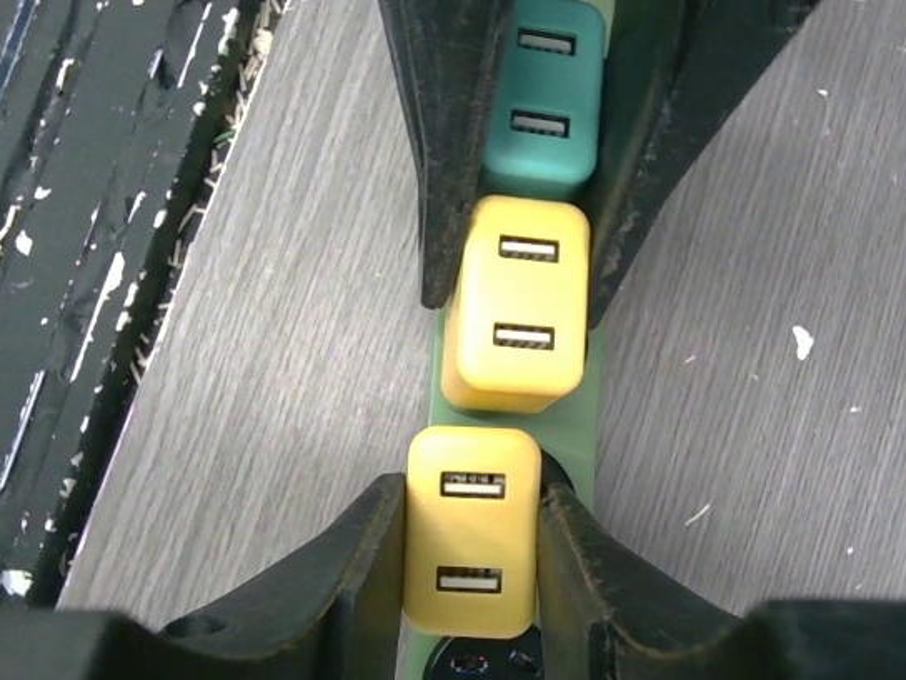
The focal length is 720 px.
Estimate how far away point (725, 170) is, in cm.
23.0
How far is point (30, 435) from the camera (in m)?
0.214
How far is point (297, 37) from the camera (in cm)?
22.5
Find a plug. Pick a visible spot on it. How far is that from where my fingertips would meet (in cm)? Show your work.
Where the fingertips would meet: pixel (467, 496), depth ~ 14.9 cm
Plug: pixel (518, 307), depth ~ 14.2 cm
Ahead = object depth - fingertip depth = 14.2 - 14.9 = -0.7 cm
Right of the fingertips ~ 1.0 cm
Down from the fingertips ~ -3.8 cm
Total distance = sqrt(ahead**2 + right**2 + down**2) = sqrt((-0.7)**2 + 1.0**2 + (-3.8)**2) = 4.0 cm
